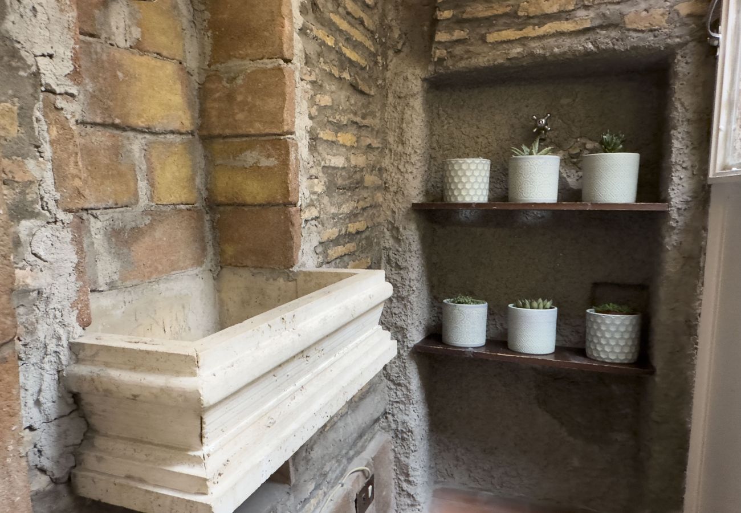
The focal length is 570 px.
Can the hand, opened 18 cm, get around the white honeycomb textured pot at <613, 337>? yes
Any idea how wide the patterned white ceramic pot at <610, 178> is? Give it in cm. Around 13 cm, I'd say.
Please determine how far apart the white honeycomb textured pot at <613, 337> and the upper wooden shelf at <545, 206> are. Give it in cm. About 36 cm.
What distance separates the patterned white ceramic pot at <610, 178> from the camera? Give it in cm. Depth: 131 cm.
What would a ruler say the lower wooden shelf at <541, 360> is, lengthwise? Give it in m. About 0.60 m.
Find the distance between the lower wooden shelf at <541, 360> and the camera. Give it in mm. The lower wooden shelf at <541, 360> sits about 1395 mm away.
